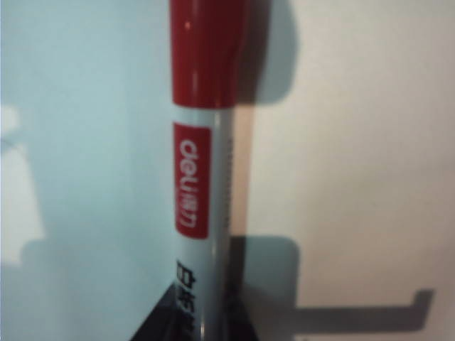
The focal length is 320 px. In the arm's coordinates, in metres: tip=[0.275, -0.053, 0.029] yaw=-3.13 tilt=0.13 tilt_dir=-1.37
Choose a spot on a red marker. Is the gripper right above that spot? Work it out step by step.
Red marker: at (207, 28)
Spot straight below the gripper: (201, 300)
Error right in the image ~ 0.003 m
Error up in the image ~ 0.073 m
Image right, in the arm's axes = (cos(yaw), sin(yaw)) = (cos(-3.13), sin(-3.13)) = (-1.000, -0.012)
Image up, in the arm's axes = (-sin(yaw), cos(yaw)) = (0.012, -1.000)
Move = error right * image right + error up * image up = 0.003 * (-1.000, -0.012) + 0.073 * (0.012, -1.000) = (-0.002, -0.073) m
Goal = tip + move = (0.275, -0.053) + (-0.002, -0.073) = (0.273, -0.126) m
Length of the move = sqrt((-0.002)**2 + (-0.073)**2) = 0.073 m
Lined up (within 0.02 m)? 0.073 >= 0.02, so no
